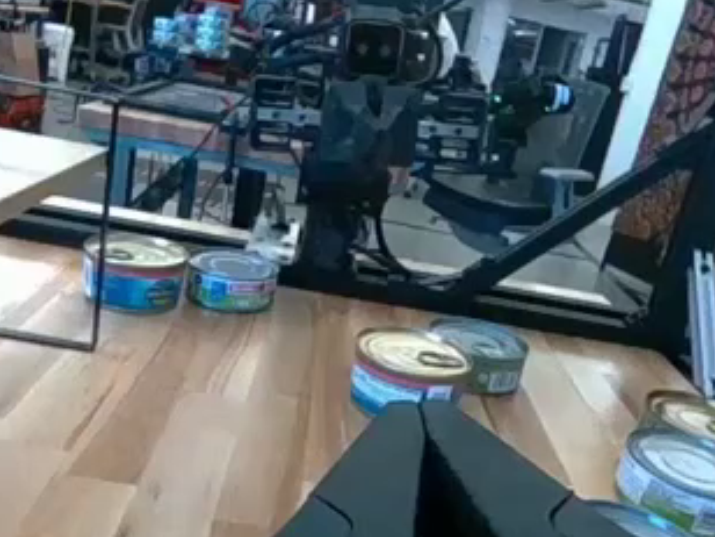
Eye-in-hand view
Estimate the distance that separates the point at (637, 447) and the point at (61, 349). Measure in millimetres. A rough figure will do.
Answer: 402 mm
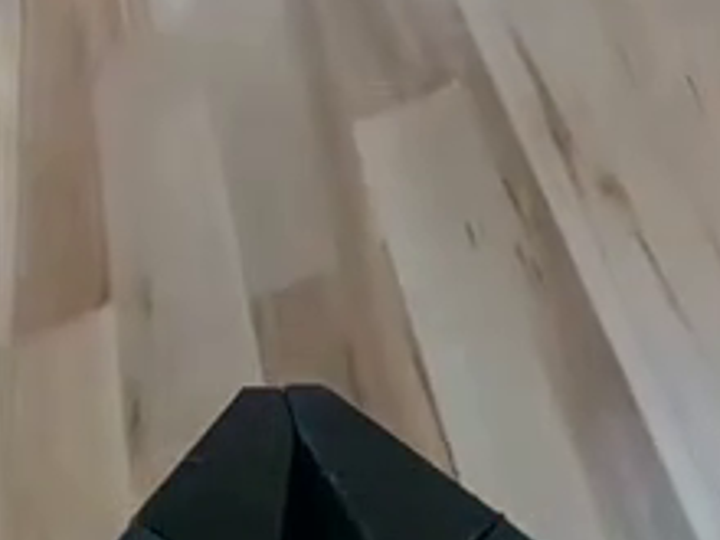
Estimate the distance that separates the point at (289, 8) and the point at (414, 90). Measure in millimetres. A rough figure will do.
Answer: 69 mm
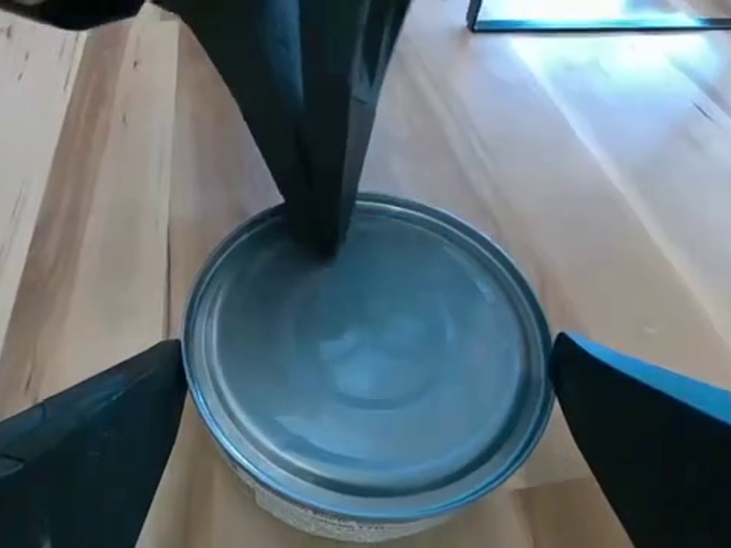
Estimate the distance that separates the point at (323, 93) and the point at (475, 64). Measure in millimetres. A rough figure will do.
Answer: 145 mm
